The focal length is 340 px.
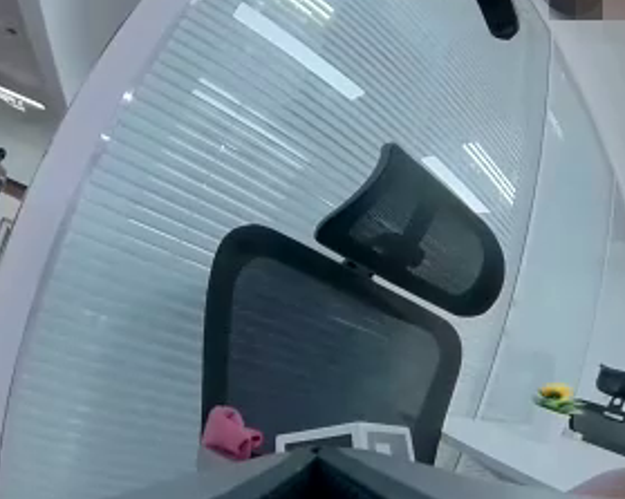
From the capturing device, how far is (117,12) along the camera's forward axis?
2194mm

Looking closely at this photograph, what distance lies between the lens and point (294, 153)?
0.57m

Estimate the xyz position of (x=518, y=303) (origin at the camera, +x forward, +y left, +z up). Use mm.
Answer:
(964, -652, -163)

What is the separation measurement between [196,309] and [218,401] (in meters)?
0.16

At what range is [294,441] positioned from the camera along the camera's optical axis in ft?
0.72

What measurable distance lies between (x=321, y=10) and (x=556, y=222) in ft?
3.66

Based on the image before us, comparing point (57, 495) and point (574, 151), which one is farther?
point (574, 151)

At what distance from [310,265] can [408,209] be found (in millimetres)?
169

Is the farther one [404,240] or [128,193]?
[404,240]

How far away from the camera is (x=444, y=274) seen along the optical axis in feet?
1.77

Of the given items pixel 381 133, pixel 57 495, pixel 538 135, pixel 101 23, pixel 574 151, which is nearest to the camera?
pixel 57 495

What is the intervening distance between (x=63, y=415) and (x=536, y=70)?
1668 millimetres

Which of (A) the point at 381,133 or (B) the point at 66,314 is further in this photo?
(A) the point at 381,133

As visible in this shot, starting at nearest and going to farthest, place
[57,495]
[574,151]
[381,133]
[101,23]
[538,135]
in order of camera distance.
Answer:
[57,495] < [381,133] < [538,135] < [574,151] < [101,23]

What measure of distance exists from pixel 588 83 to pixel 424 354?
71.54 inches

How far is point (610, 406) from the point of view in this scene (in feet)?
3.64

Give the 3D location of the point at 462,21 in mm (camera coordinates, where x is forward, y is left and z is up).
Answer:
(839, -431, 666)

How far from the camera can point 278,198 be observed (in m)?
0.55

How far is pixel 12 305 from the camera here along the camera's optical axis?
325 millimetres

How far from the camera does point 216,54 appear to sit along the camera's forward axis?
48.2 centimetres

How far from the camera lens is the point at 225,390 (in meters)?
0.37

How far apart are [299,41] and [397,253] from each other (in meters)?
0.42

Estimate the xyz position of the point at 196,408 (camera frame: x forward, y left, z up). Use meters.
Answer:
(0.474, 0.181, -0.246)
